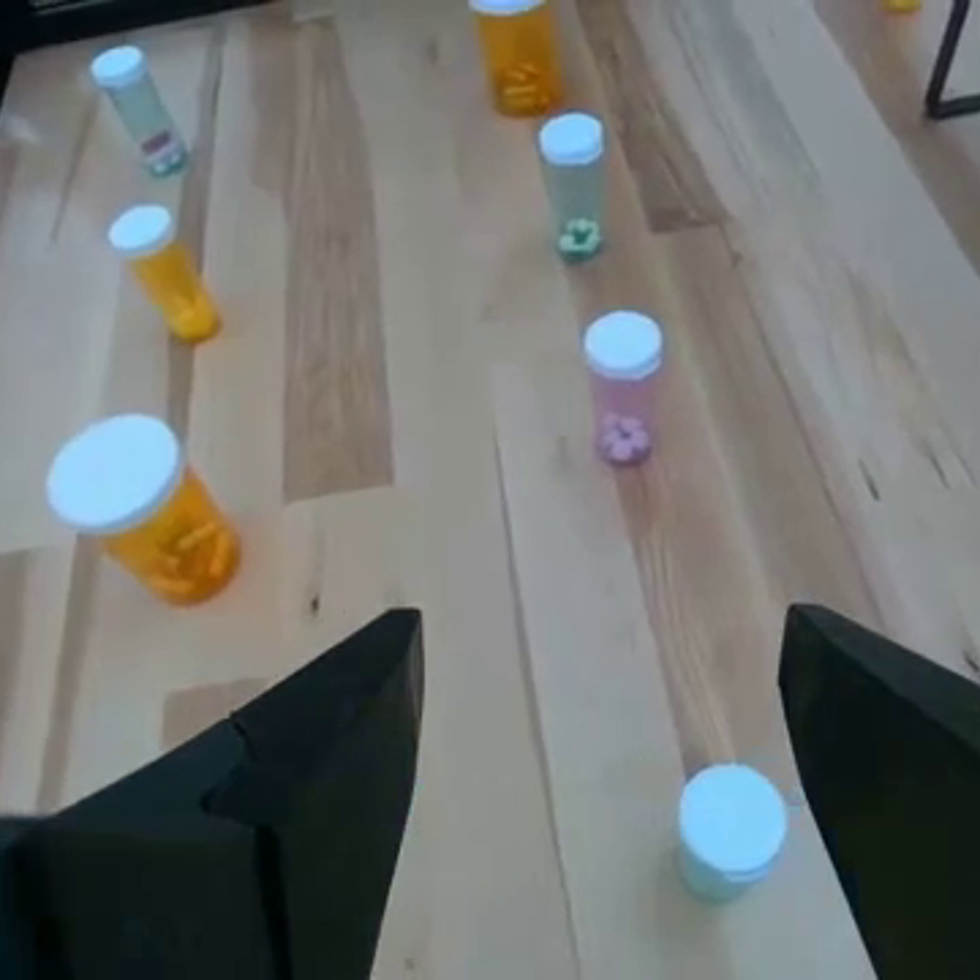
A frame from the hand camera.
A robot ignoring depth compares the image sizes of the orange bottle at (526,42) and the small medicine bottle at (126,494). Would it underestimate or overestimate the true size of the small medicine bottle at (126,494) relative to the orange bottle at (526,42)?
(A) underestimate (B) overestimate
B

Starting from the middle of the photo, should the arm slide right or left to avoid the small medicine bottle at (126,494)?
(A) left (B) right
B

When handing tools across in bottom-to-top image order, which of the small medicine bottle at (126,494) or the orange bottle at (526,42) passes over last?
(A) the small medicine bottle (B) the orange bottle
B

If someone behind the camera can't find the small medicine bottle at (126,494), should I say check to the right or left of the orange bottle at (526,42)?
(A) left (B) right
A

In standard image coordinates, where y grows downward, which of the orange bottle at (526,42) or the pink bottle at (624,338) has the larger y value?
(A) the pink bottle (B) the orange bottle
A

